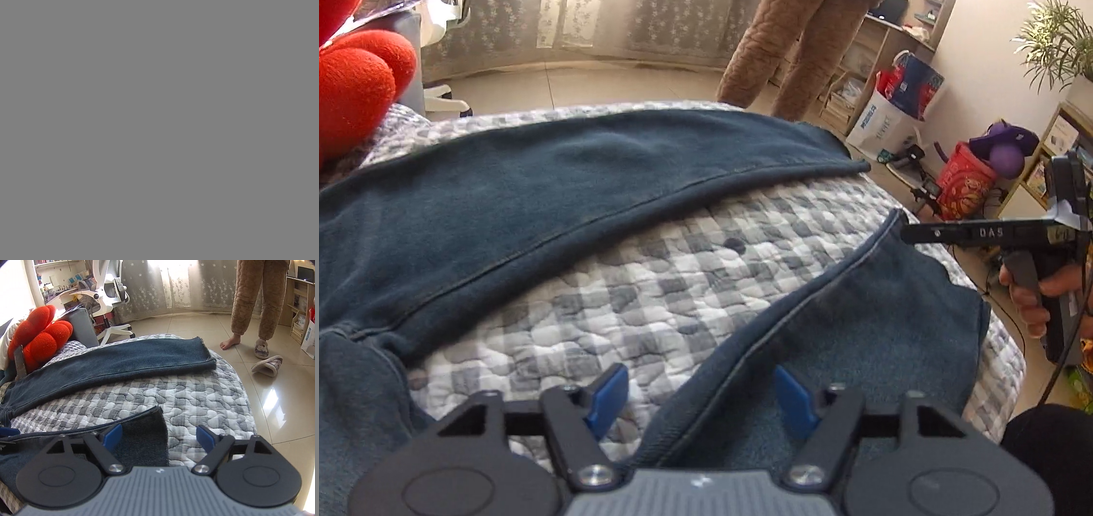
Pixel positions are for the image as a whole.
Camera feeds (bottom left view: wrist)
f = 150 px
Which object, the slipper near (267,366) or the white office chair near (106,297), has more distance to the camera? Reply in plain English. Between the slipper near (267,366) and the white office chair near (106,297), the more distant from the lens is the white office chair.
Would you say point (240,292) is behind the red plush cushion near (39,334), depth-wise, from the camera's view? Yes
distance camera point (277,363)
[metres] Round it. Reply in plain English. Point (277,363) appears at a camera distance of 0.66 m.
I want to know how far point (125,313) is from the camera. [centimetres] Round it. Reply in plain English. From the viewpoint of this photo, point (125,313) is 180 cm away.
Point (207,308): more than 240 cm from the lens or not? No
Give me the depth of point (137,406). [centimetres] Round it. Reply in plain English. Along the camera's viewing axis, point (137,406) is 21 cm out.
